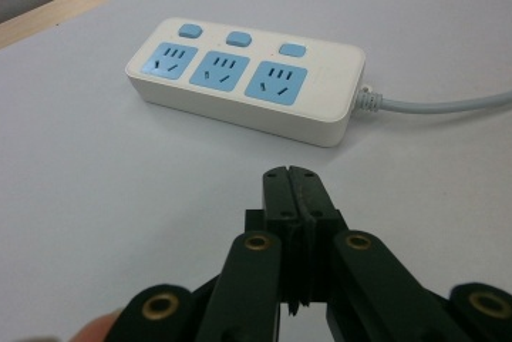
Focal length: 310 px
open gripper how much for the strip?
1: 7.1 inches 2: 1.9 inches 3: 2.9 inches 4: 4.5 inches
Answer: 3
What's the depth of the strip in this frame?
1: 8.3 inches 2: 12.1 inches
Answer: 1
